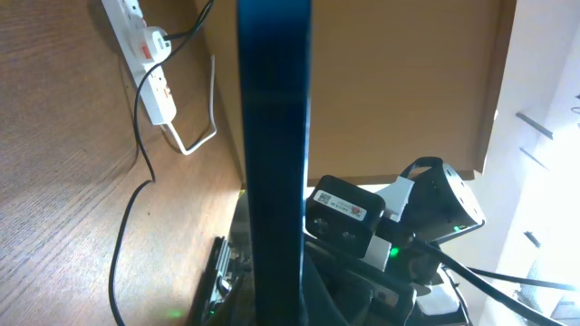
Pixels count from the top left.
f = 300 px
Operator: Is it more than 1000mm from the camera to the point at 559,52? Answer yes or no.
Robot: yes
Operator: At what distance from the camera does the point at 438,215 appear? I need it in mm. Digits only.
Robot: 230
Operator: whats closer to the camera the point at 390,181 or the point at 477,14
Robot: point at 477,14
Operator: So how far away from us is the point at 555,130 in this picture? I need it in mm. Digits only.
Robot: 2587
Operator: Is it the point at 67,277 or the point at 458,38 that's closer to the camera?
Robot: point at 67,277
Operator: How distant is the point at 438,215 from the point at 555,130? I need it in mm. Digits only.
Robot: 3265
